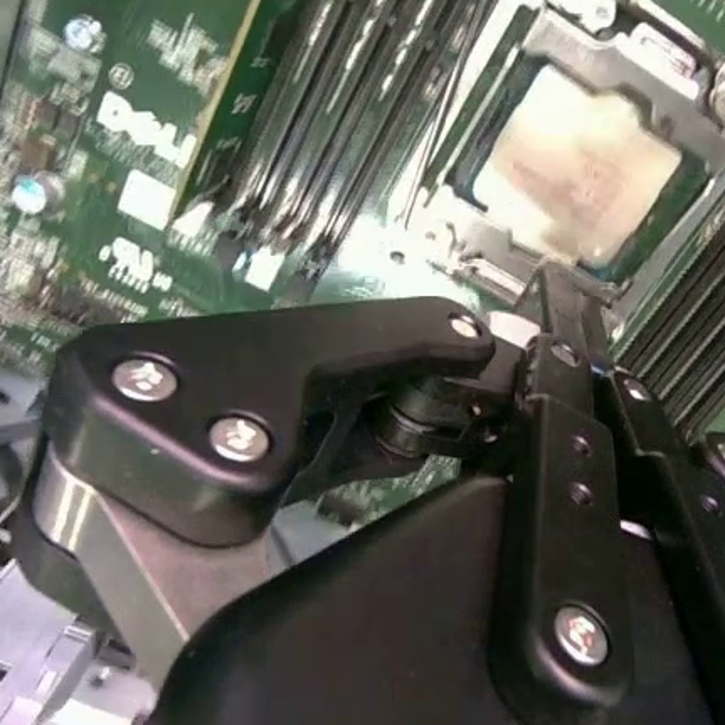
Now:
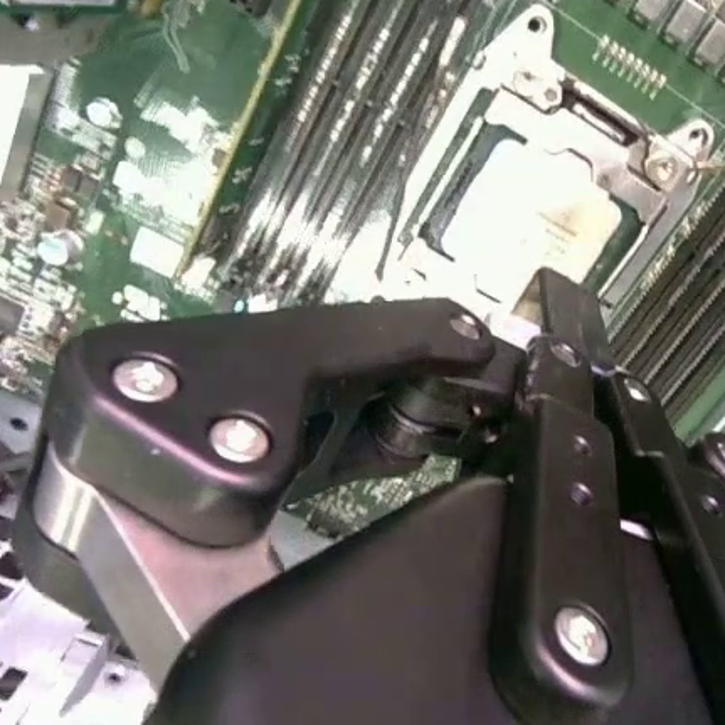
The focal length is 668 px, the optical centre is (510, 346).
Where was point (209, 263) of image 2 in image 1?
[206, 208]
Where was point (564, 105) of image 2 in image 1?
[617, 26]
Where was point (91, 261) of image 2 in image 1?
[74, 210]
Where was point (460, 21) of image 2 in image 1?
out of view
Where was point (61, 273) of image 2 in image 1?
[40, 223]
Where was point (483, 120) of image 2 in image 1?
[521, 46]
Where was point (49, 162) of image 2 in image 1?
[23, 93]
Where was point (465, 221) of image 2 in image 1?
[500, 164]
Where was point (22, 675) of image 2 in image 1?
[2, 673]
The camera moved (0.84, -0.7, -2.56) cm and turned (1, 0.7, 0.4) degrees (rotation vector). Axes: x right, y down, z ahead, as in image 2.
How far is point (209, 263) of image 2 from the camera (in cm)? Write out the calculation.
Match in image 1: (206, 208)
Lens distortion: small
Without the rotation = (206, 208) rotated by (-1, -0.7, -0.4) degrees = (196, 222)
Disparity in y = 222 - 263 = -41 px
Pixels from centre = 222 - 346 = -124 px
Depth = (focal length × move down - pixels from centre × move ahead) / disparity = (668 × (-0.7) - (-124) × (-2.56)) / (-41) = (-467.6 - 317.44) / (-41) = -785.04 / (-41) = 19.1 cm
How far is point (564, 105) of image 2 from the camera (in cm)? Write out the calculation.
Match in image 1: (617, 26)
Lens distortion: small
Without the rotation = (617, 26) rotated by (-1, -0.7, -0.4) degrees = (606, 40)
Disparity in y = 40 - 105 = -65 px
Pixels from centre = 40 - 346 = -306 px
Depth = (focal length × move down - pixels from centre × move ahead) / disparity = (668 × (-0.7) - (-306) × (-2.56)) / (-65) = (-467.6 - 783.36) / (-65) = -1250.96 / (-65) = 19.2 cm
